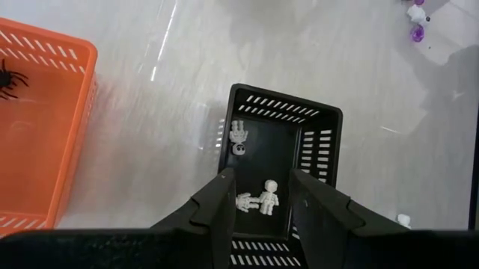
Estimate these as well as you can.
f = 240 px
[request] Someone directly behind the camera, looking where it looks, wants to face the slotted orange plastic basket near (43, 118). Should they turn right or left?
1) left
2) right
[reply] 1
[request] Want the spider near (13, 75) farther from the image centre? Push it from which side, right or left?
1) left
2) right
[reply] 2
